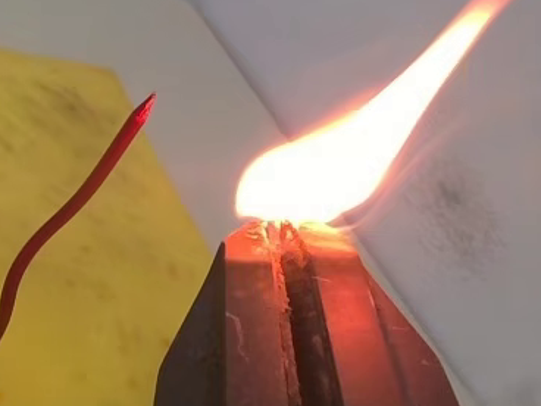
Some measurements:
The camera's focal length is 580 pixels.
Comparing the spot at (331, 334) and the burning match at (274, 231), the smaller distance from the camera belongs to the spot at (331, 334).
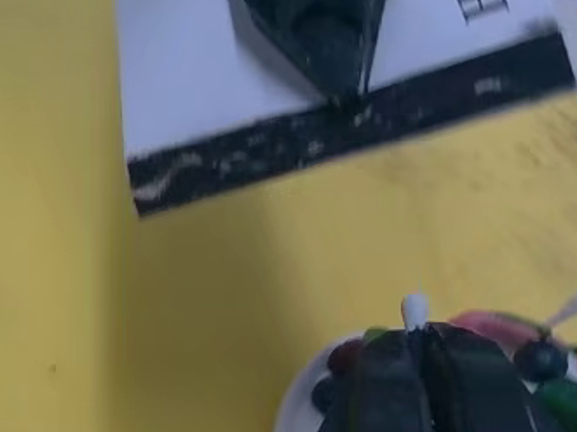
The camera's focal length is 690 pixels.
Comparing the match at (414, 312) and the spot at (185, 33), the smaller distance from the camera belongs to the match at (414, 312).
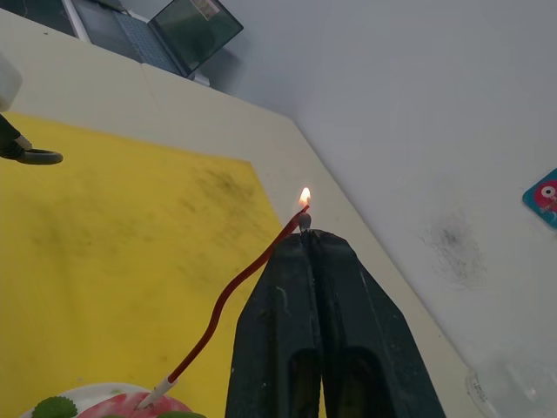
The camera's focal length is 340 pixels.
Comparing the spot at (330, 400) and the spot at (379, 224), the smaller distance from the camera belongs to the spot at (330, 400).
